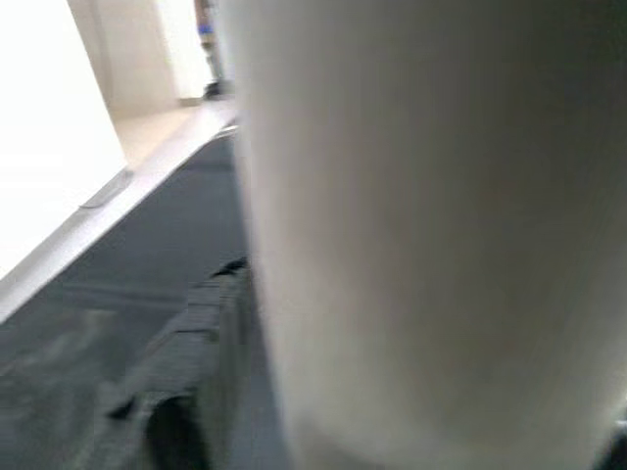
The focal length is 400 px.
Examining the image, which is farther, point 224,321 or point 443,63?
point 224,321

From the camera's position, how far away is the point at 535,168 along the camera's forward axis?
55mm

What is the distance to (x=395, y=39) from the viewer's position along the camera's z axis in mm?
50

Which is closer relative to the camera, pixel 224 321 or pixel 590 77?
pixel 590 77

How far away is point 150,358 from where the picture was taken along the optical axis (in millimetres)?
63

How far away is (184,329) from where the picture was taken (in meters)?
0.066

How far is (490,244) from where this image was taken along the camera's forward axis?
0.061m

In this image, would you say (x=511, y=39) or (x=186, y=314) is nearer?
(x=511, y=39)

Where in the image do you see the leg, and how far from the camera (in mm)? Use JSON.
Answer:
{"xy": [411, 224], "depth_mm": 61}

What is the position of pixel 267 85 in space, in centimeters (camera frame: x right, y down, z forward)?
(-0.7, -2.2, 6.0)

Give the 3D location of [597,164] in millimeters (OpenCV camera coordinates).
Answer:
(40, -9, 55)

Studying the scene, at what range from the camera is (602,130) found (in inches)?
2.08

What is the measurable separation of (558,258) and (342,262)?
3.4 cm

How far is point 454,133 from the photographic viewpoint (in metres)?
0.054

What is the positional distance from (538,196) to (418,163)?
0.018 m

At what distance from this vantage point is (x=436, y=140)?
0.179ft

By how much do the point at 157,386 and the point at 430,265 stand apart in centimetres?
4.7

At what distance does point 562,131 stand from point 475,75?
0.015 m
